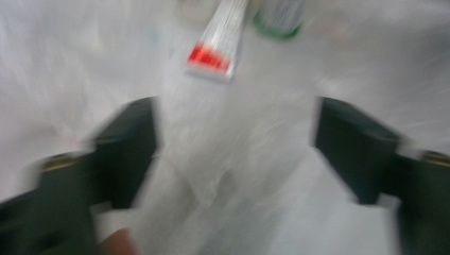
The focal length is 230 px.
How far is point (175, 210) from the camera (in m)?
0.116
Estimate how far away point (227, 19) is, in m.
0.183
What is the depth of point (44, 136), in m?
0.129
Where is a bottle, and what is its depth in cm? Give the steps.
Pixel: (278, 16)
Endpoints: (255, 19), (300, 19)
Size in pixels = 300 - 255 = 45 px
Physical size ≈ 3.7 cm
Distance = focal length * physical size / size in pixels = 230 * 3.7 / 45 = 18.9 cm
